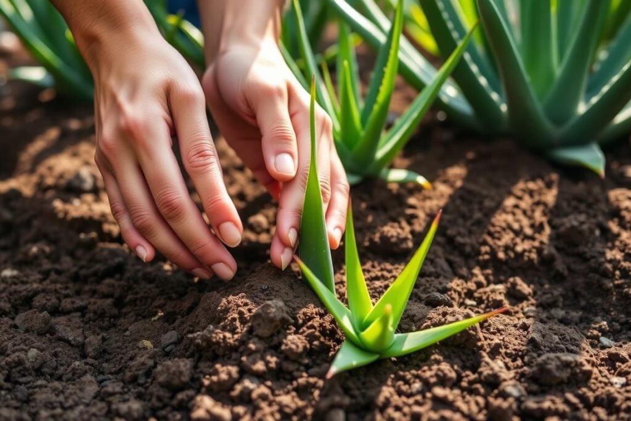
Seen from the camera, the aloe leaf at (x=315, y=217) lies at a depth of 0.664 meters.
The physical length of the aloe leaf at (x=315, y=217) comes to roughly 0.140 meters.
